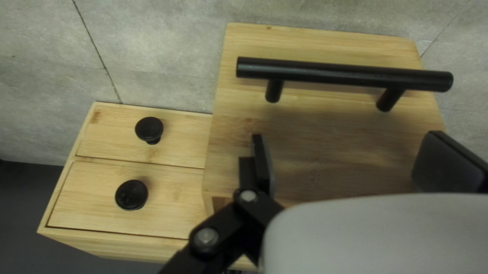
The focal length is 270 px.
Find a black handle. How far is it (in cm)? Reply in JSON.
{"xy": [150, 127], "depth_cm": 30.6}
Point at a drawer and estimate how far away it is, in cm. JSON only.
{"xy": [110, 142], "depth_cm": 31.8}
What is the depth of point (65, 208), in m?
0.277
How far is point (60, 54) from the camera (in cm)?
28.1
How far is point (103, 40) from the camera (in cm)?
26.2
